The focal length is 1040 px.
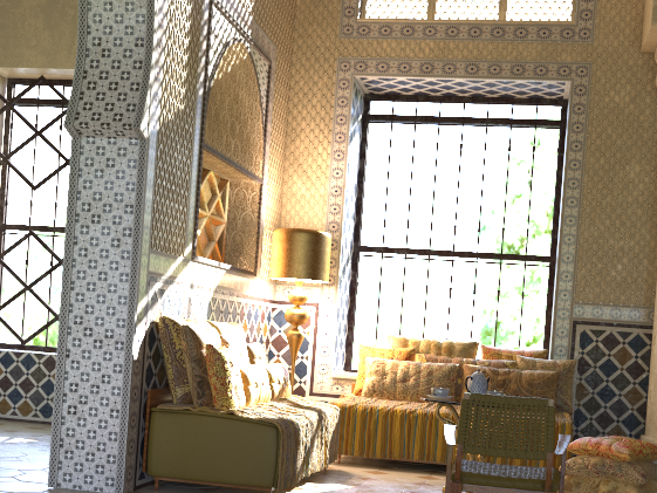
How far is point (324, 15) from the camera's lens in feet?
46.4

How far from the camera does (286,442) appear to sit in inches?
358

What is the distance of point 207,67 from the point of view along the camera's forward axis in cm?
1066

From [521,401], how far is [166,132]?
174 inches

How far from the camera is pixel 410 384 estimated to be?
41.5 ft

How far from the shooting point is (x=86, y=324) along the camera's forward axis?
29.7ft

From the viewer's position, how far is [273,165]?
13.5 metres

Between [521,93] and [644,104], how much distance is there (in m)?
1.71

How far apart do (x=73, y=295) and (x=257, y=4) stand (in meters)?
4.81

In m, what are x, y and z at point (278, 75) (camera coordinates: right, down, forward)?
(-0.64, -2.16, 13.52)

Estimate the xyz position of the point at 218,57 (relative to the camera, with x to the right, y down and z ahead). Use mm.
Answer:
(-1144, -1943, 11022)

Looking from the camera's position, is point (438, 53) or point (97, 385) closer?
point (97, 385)

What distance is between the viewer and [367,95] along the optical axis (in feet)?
48.9

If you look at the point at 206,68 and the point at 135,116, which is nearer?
the point at 135,116

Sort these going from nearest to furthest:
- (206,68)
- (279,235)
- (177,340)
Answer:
(177,340)
(206,68)
(279,235)

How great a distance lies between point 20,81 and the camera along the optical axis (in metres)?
15.6

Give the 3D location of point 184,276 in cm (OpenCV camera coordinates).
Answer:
(-143, 30, 1028)

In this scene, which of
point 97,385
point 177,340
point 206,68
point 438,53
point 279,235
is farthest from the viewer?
point 438,53

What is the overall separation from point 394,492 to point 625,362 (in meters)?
4.26

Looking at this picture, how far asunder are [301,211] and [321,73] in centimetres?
185

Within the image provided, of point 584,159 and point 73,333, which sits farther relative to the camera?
point 584,159

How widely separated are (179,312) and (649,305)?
615cm

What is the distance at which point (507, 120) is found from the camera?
47.6 feet
